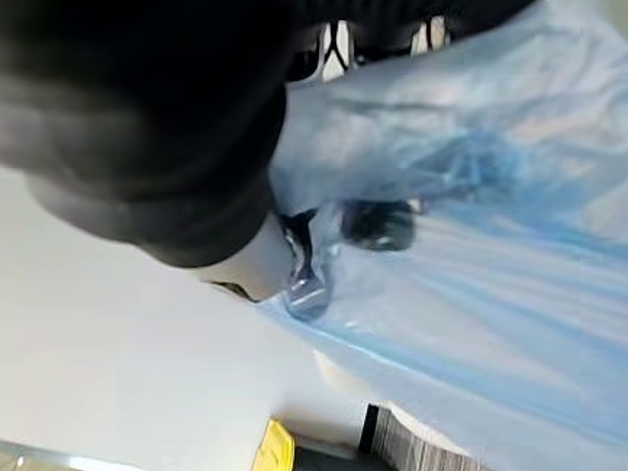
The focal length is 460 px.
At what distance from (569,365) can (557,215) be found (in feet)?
0.15

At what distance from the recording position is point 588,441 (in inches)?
5.85

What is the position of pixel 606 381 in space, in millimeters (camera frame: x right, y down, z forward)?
(88, 44, 144)

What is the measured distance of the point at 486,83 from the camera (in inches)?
4.32

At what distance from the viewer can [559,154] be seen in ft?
0.44

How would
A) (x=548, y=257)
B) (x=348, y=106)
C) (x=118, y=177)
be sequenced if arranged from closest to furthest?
(x=118, y=177), (x=348, y=106), (x=548, y=257)

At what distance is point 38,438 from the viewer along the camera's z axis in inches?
50.59

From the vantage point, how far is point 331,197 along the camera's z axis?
0.375ft

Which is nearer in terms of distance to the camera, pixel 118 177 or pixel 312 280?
pixel 118 177

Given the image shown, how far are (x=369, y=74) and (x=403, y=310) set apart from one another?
69mm

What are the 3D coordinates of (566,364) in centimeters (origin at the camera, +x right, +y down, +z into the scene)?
(7.6, 3.9, 14.3)

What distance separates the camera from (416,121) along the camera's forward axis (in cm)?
10.7

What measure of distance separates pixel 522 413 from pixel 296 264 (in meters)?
0.09

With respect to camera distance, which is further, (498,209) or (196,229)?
(498,209)

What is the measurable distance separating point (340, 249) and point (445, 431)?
0.08m

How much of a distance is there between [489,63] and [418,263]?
5.2cm

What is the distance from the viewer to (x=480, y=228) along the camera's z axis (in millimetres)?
129

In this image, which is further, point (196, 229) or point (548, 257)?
point (548, 257)

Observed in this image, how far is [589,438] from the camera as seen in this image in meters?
0.15

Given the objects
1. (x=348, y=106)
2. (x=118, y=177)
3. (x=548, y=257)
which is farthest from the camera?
(x=548, y=257)

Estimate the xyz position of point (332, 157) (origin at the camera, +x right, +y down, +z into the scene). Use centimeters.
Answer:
(0.4, -1.8, 10.8)

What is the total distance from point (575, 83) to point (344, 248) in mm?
75

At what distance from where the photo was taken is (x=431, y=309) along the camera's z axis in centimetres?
13.7
